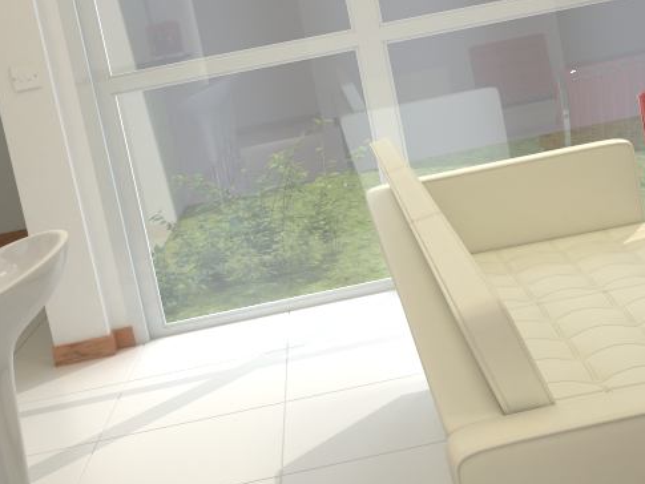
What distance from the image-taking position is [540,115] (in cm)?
562

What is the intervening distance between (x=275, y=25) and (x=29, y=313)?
10.4ft

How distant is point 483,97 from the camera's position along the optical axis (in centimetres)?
560

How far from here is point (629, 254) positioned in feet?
12.4

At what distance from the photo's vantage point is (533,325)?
323cm

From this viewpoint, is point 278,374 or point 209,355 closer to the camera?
point 278,374

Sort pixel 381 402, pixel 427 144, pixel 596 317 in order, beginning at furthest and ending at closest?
pixel 427 144 > pixel 381 402 > pixel 596 317

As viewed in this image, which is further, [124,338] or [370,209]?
[124,338]

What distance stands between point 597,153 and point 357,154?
173 centimetres

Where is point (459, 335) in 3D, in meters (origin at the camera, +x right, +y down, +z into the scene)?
(0.26, 0.18, 2.26)

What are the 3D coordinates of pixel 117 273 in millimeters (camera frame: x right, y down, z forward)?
(-963, 142, 5671)

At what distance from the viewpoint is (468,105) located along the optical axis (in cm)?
561

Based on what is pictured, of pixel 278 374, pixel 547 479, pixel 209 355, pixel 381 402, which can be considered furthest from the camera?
pixel 209 355

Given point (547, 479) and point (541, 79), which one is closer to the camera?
point (547, 479)

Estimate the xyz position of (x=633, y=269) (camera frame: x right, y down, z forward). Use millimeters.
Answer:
(957, 85, 3591)

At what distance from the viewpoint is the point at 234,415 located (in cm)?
444

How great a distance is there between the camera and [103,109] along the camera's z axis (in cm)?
557

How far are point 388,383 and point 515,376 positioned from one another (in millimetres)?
2615

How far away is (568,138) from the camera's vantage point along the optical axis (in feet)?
18.5

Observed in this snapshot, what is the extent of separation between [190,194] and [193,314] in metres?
0.58

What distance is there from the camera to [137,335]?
5.73 m

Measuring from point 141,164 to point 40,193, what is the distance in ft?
1.57

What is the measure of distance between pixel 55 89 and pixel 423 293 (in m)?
3.26
